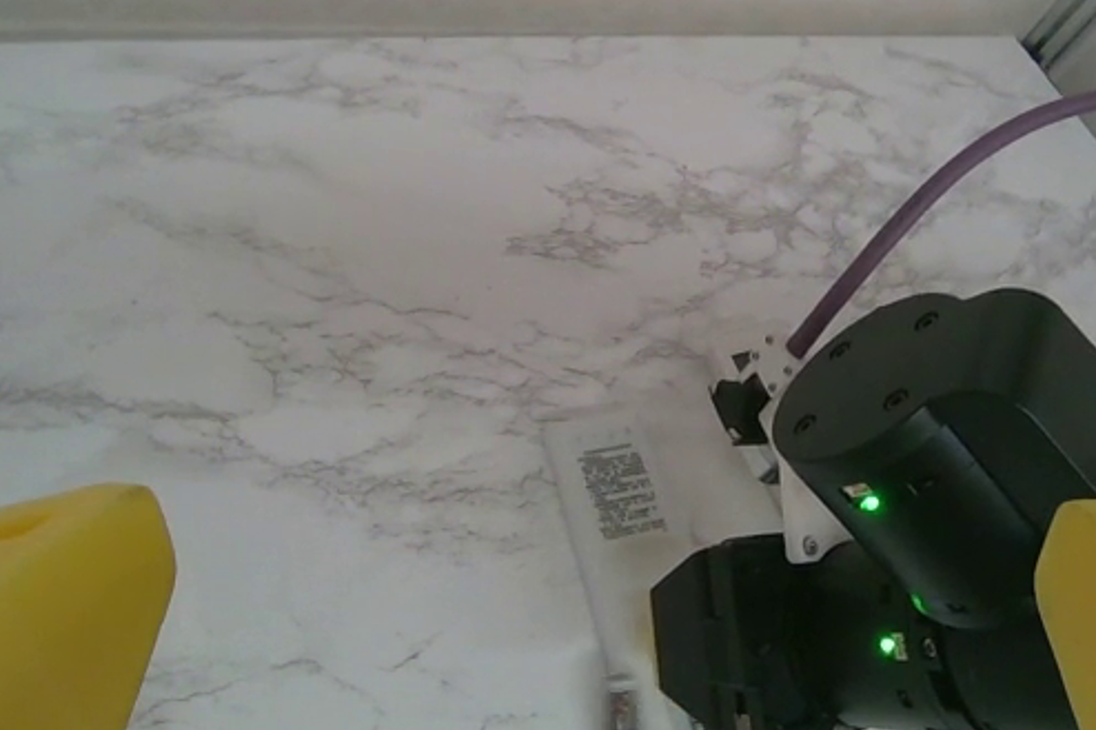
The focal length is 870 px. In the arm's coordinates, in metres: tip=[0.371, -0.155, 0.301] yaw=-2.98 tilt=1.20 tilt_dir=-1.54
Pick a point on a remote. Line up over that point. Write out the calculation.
Remote: pixel (622, 495)
Spot straight below the gripper: below the image
Gap right in the image ~ 0.094 m
Gap up in the image ~ 0.127 m
Image right, in the arm's axes = (cos(yaw), sin(yaw)) = (cos(-2.98), sin(-2.98)) = (-0.987, -0.161)
Image up, in the arm's axes = (-sin(yaw), cos(yaw)) = (0.161, -0.987)
Move = gap right * image right + gap up * image up = 0.094 * (-0.987, -0.161) + 0.127 * (0.161, -0.987) = (-0.072, -0.140) m
Target = tip + move = (0.371, -0.155) + (-0.072, -0.140) = (0.299, -0.295) m
Length of the move = sqrt((-0.072)**2 + (-0.140)**2) = 0.157 m
Lined up to begin with (within 0.02 m)? 0.157 >= 0.02, so no
